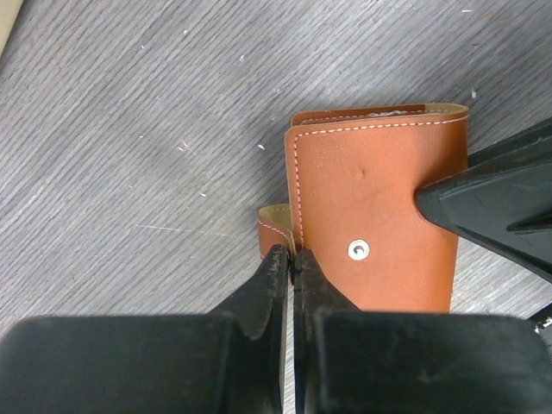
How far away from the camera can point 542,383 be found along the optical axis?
29 millimetres

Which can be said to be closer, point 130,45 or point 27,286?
point 130,45

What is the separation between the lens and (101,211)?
17.3 cm

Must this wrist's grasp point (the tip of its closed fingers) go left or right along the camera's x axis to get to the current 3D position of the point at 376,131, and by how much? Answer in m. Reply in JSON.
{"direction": "right", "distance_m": 0.032}

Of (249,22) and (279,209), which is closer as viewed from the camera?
(249,22)

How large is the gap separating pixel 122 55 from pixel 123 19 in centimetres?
1.3

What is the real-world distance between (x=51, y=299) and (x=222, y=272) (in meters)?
0.087

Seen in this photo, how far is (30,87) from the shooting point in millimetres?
153

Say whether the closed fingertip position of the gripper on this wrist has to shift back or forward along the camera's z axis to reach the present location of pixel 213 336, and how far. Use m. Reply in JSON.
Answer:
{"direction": "back", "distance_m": 0.116}

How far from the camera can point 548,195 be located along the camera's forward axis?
0.107 metres

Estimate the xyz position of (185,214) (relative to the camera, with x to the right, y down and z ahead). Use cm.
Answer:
(-4.2, 0.3, 17.4)

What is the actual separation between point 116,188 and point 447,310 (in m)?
0.160

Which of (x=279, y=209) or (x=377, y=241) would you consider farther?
(x=279, y=209)

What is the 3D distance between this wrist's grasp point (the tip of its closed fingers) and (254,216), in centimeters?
3.3

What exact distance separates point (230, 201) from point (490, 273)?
0.460 ft

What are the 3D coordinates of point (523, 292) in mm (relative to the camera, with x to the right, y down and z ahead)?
(135, 47, 195)

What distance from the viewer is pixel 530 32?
5.81 inches

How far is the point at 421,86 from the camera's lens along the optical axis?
15.5 cm

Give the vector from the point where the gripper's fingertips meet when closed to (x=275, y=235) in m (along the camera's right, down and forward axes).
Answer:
(-0.005, -0.007, 0.006)

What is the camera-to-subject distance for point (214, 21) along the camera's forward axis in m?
0.145

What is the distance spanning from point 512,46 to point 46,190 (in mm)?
210

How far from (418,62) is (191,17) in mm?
93

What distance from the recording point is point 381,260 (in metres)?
0.151

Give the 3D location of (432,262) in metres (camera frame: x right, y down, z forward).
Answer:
(0.066, 0.023, 0.154)

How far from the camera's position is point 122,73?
152mm
